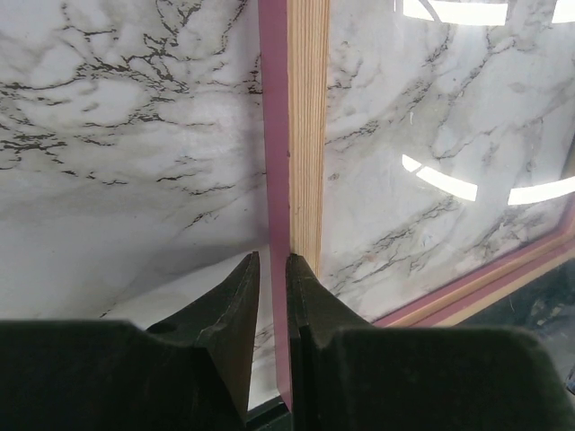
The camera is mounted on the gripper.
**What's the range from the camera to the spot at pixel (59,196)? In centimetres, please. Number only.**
11.2

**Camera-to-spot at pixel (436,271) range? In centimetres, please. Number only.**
26.2

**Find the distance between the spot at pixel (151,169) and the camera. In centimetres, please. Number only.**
12.3

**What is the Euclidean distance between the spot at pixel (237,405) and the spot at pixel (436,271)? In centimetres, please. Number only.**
21.9

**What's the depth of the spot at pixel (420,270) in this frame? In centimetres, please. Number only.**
24.9

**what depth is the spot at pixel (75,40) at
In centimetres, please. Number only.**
9.6

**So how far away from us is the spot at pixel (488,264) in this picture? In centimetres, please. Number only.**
30.7

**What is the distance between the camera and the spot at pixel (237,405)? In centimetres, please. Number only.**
7.9

